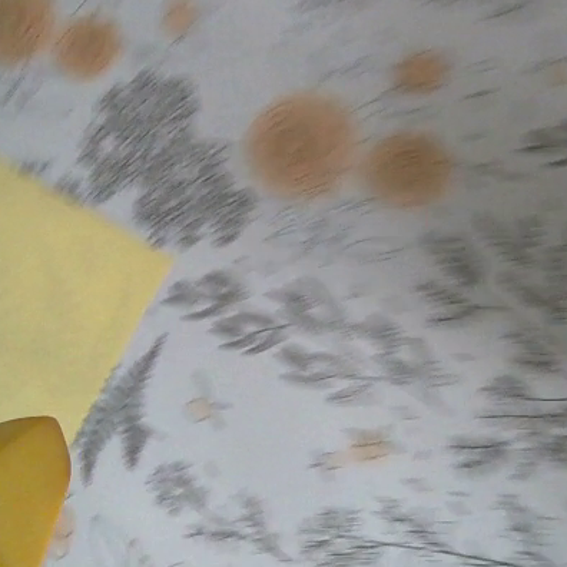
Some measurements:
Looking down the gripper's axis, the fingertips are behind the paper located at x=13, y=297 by 0.123 m.
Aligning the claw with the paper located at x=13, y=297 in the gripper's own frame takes 0.131 m to the left and 0.048 m down.
